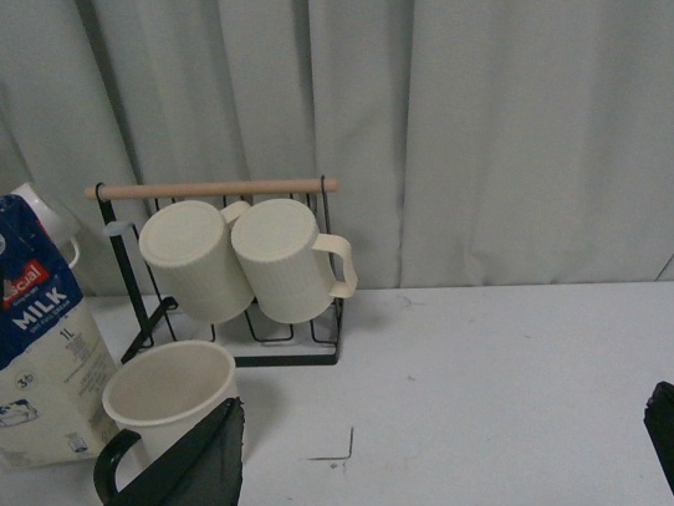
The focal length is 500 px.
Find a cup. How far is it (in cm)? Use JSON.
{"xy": [280, 246], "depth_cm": 42.0}
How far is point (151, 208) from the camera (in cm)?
52.9
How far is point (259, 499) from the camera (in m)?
0.380
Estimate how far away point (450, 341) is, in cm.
54.6
